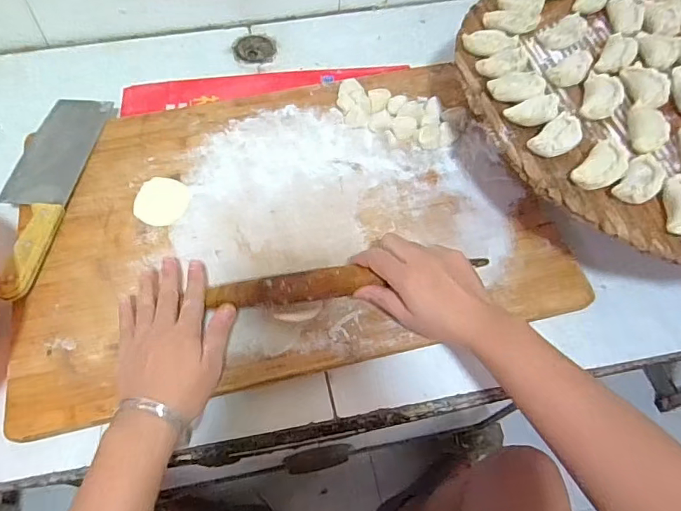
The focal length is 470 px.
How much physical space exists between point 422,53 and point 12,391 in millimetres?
671

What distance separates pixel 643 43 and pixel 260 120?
16.45 inches

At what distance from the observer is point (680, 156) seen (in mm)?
457

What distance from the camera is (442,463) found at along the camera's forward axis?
3.455 feet

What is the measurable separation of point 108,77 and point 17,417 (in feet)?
1.54

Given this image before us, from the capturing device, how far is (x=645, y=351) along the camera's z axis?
1.604 feet

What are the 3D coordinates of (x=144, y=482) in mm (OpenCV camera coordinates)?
(-135, 156, 312)

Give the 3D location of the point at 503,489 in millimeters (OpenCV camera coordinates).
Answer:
(224, 325, 675)

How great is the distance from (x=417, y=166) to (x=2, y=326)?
0.47m

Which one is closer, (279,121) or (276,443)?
(276,443)

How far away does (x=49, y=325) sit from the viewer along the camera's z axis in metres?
0.43

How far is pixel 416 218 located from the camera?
52.3 cm

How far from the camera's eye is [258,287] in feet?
1.41

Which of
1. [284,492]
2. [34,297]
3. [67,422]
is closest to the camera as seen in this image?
[67,422]

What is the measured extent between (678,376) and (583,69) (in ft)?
3.17

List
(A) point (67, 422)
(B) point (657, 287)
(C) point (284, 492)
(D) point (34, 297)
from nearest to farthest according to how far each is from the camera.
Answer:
(A) point (67, 422) → (D) point (34, 297) → (B) point (657, 287) → (C) point (284, 492)

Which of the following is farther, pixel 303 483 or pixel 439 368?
pixel 303 483

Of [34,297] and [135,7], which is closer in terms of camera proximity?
[34,297]

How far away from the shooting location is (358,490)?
1.03 meters

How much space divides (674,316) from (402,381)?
0.970ft

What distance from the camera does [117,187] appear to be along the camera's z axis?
0.51m

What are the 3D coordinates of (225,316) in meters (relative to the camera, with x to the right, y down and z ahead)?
(-0.098, 0.052, 0.392)

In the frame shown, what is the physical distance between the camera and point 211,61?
672mm
